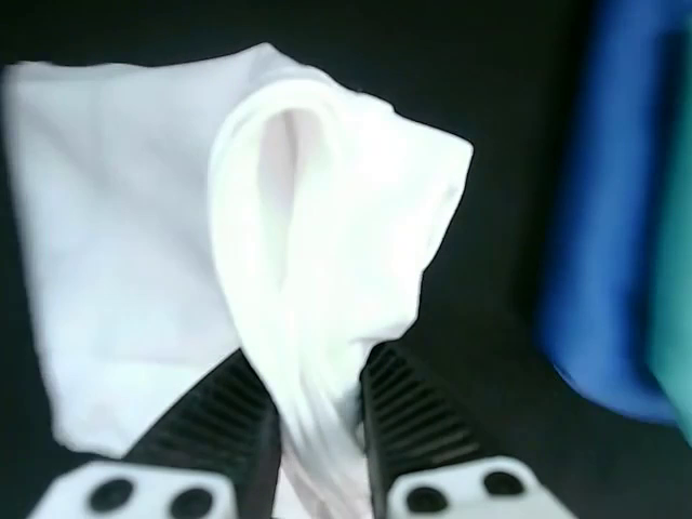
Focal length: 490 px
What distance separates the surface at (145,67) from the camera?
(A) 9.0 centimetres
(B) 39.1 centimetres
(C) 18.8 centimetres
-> (C)
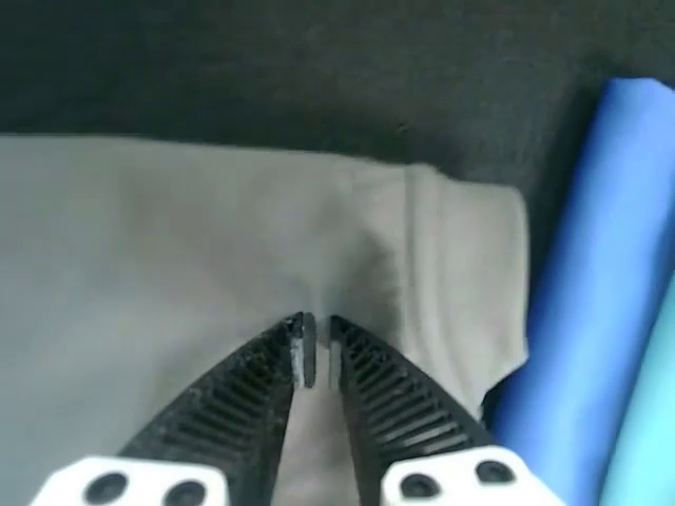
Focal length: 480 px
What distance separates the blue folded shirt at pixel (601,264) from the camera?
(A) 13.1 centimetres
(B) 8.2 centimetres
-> (A)
